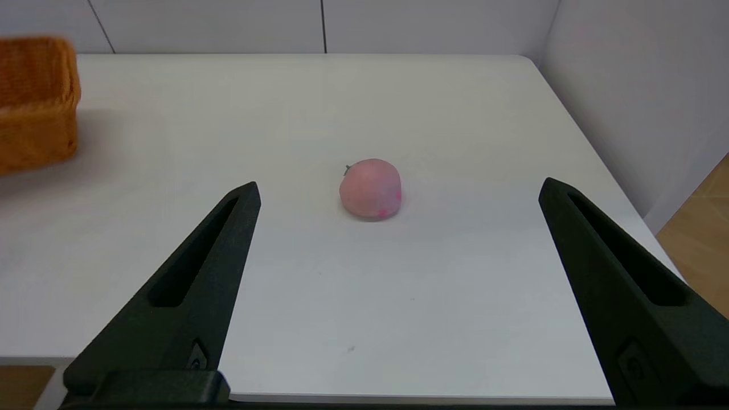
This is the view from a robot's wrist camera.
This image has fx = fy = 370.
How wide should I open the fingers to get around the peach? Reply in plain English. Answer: The physical width of the peach comes out to 6.1 cm.
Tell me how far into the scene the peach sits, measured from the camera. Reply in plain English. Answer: The camera is separated from the peach by 34.0 cm.
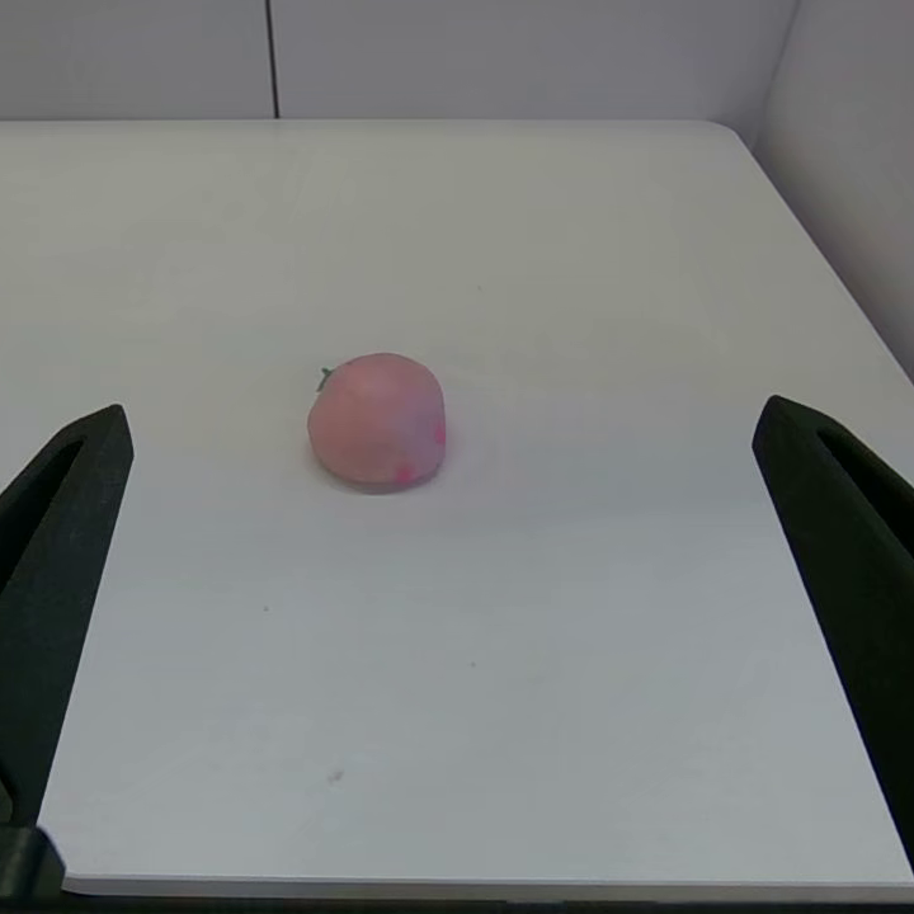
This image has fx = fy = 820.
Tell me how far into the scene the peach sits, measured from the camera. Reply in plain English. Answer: The camera is separated from the peach by 34.0 cm.
